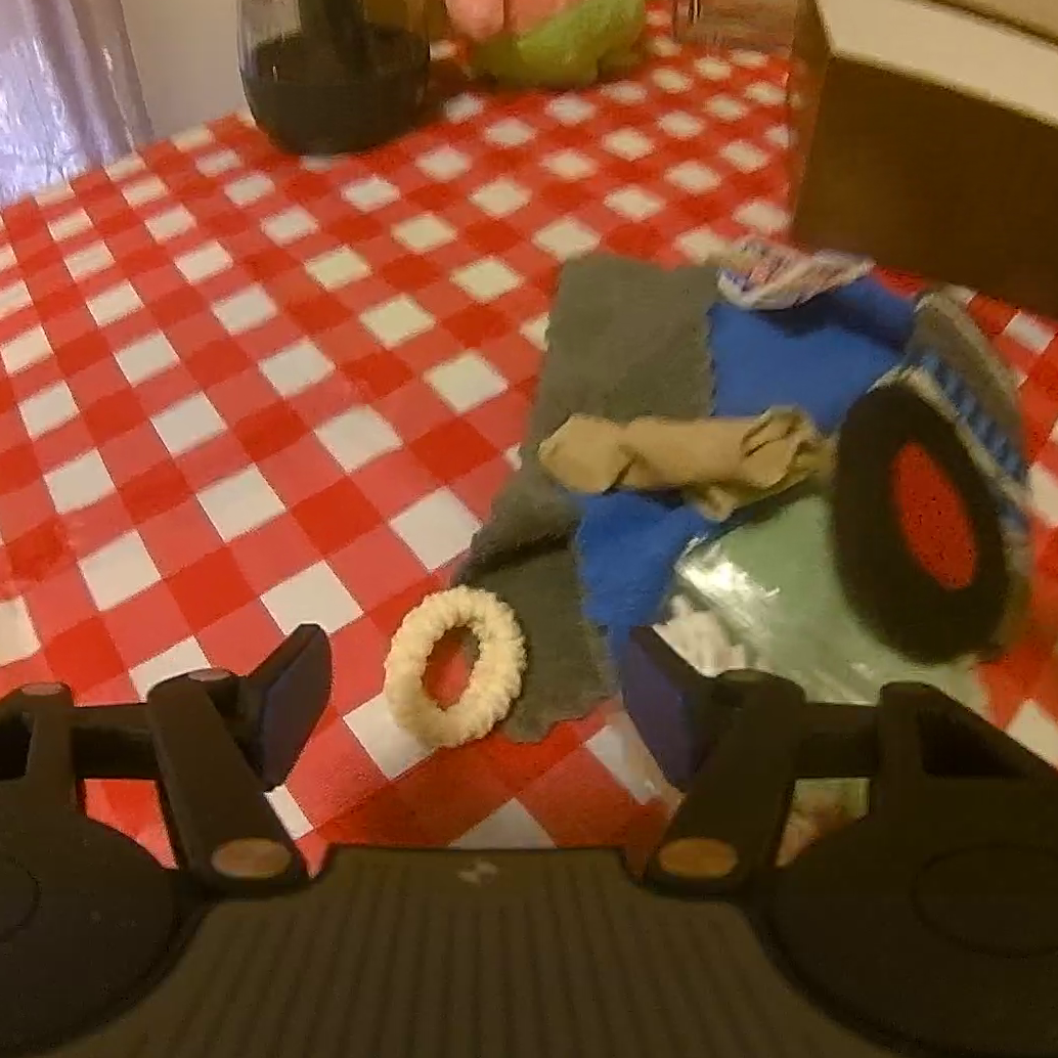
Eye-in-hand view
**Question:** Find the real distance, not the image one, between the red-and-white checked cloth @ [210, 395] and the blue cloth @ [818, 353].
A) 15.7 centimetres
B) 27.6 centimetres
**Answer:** B) 27.6 centimetres

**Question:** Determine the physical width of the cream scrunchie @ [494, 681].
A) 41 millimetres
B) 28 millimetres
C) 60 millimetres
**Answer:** A) 41 millimetres

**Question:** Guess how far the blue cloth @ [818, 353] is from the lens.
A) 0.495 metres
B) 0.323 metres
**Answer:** B) 0.323 metres

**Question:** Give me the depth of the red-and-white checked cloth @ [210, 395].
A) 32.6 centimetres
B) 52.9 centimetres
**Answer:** A) 32.6 centimetres

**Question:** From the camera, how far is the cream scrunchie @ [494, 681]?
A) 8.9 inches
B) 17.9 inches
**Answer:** A) 8.9 inches

